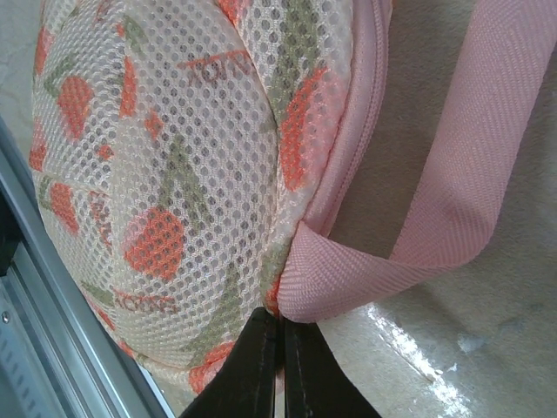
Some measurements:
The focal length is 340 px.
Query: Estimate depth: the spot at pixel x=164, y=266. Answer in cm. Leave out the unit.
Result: 9.2
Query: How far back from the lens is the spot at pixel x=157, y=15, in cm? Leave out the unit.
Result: 8.9
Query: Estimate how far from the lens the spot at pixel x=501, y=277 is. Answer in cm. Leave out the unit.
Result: 9.4
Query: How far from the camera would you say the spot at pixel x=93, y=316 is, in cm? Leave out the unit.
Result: 22.2
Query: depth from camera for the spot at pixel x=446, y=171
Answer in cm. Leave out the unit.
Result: 9.3
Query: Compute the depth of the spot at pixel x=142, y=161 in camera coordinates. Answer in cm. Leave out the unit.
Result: 8.9
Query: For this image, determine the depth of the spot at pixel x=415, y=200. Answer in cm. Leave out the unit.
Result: 10.2
